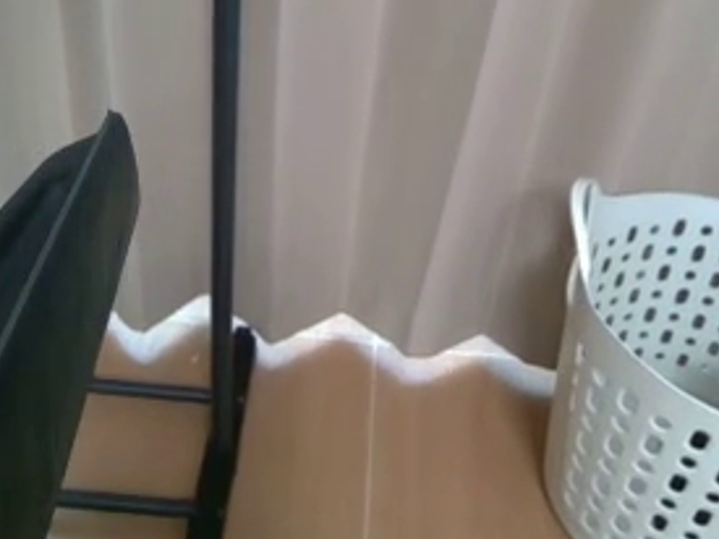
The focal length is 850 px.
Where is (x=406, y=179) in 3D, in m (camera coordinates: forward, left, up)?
(0.996, -0.054, 0.109)

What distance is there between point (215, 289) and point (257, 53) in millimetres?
258

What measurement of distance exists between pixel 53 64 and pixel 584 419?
70.3cm

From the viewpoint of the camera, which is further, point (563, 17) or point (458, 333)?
point (458, 333)

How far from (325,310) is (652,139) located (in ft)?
1.607

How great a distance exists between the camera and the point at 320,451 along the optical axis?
1060 millimetres

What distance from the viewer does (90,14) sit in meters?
0.851

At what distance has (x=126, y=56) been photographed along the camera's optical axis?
88.3 centimetres

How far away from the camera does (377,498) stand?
102.1cm

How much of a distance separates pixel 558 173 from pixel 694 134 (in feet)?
0.529

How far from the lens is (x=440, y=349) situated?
46.80 inches

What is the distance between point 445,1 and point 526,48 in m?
0.103

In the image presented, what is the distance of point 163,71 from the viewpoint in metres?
0.922

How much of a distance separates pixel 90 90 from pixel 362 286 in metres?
0.435

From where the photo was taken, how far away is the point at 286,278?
3.570 ft

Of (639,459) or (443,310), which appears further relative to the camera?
(443,310)

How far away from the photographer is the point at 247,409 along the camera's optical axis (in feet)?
3.584

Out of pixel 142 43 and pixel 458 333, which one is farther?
pixel 458 333

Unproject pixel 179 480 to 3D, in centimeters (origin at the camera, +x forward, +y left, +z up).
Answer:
(101.0, 21.2, -24.3)

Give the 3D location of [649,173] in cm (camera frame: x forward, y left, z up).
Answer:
(98.4, -34.3, 11.5)

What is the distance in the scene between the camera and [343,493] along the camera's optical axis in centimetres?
101.7
